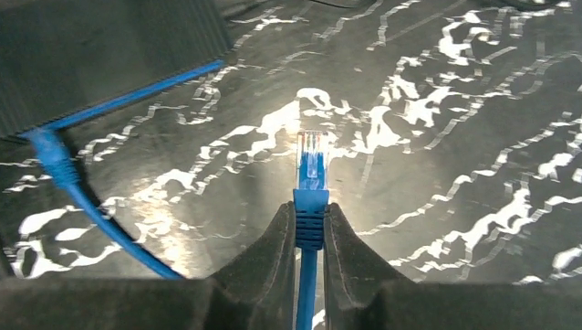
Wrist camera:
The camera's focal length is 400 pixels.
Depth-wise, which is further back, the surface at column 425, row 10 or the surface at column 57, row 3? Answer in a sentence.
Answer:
The surface at column 425, row 10 is farther.
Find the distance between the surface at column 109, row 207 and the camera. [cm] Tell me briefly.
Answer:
Roughly 24.9 centimeters.
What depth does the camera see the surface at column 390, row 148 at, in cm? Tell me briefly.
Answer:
Close to 27.2 centimeters.
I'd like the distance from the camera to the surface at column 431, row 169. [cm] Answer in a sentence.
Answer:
I'd estimate 27.6 centimeters.
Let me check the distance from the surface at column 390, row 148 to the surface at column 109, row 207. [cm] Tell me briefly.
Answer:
roughly 18.6 centimeters
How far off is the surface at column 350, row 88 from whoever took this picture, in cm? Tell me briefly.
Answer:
Maybe 26.9 centimeters.
